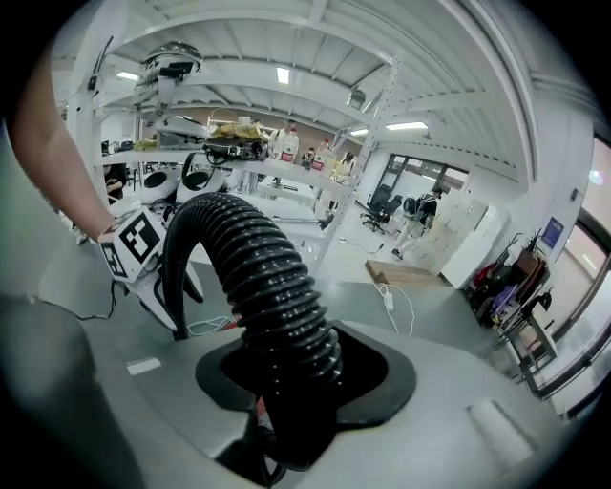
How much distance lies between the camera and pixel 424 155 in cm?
327.5

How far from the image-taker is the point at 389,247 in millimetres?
3082

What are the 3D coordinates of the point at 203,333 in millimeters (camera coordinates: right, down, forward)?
(-535, 453, 602)

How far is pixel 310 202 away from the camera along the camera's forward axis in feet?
4.910

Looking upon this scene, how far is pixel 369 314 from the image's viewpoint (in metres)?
1.014

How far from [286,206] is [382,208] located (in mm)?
3583

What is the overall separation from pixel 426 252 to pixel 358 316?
2.863 m

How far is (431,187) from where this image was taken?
3.185 meters

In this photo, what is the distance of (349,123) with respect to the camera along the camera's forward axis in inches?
30.18

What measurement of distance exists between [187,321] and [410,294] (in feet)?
6.517

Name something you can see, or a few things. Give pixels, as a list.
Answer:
- hose [263, 278]

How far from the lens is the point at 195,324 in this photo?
2.032 feet

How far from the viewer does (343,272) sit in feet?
6.135

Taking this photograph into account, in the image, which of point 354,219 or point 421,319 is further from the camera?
point 354,219

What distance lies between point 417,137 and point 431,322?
185.46 inches

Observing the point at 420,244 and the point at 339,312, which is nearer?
the point at 339,312

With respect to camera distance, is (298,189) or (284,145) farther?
(298,189)

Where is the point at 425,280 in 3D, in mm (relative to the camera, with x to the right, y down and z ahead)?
(1943, 526, 1920)
